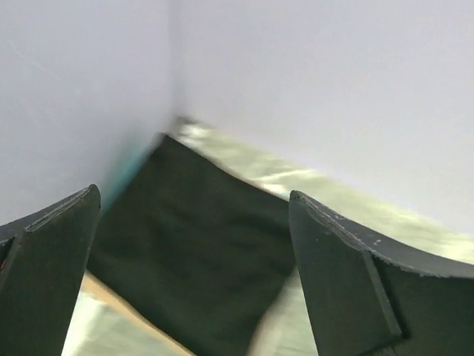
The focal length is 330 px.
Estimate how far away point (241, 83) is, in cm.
46.6
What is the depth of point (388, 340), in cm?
6.9
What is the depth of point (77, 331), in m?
0.41
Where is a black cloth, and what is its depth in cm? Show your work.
Pixel: (193, 248)
Edges: (112, 205), (276, 297)
Span in pixels = √((276 - 112)² + (297 - 205)²) = 188 px
Real span ≈ 22.6 cm
Depth = focal length · real span / span in pixels = 330 · 22.6 / 188 = 39.7 cm
